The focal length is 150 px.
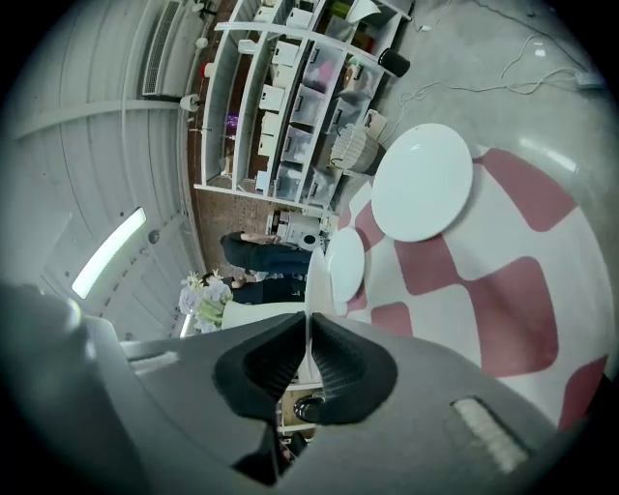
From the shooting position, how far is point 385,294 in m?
0.180

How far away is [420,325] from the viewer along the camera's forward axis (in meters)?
0.121

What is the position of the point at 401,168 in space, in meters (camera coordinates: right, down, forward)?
(0.124, -0.101, 0.166)

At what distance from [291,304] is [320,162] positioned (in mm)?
2199

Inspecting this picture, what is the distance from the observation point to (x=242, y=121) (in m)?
1.220

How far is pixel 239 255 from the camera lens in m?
1.619

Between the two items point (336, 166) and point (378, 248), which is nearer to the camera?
point (378, 248)

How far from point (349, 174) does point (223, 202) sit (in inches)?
88.52

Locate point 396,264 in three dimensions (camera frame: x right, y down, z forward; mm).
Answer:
(111, 27, 172)

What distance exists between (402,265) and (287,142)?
5.786 feet

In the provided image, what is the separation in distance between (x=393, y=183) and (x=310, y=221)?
229.3 centimetres

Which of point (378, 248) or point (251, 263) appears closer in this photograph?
point (378, 248)

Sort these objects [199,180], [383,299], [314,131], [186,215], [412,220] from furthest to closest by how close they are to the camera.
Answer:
[186,215], [199,180], [314,131], [383,299], [412,220]

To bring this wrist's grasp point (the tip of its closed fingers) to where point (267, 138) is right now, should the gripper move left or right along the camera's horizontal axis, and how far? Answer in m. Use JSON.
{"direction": "left", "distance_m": 0.469}

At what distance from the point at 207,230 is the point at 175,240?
0.747 m

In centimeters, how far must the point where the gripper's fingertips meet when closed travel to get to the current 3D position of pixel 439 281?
13.5

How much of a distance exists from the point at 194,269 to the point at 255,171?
3.384m

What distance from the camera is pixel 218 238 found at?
295.5cm

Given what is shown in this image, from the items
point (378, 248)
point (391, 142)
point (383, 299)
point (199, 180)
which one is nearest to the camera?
point (383, 299)

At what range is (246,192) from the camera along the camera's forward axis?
1.767 metres

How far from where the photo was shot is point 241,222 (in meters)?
2.770

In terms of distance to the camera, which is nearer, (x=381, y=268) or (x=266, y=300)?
(x=381, y=268)

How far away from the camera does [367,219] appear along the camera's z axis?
24.5 centimetres

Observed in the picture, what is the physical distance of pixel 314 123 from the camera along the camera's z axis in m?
1.355

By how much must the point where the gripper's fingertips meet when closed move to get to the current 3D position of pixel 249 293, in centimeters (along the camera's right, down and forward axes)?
(-77.1, 59.1, 163.7)

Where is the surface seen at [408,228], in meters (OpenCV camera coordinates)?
(0.116, -0.017, 0.153)

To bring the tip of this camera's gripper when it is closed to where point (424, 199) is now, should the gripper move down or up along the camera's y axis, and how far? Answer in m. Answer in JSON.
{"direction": "up", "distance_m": 0.101}
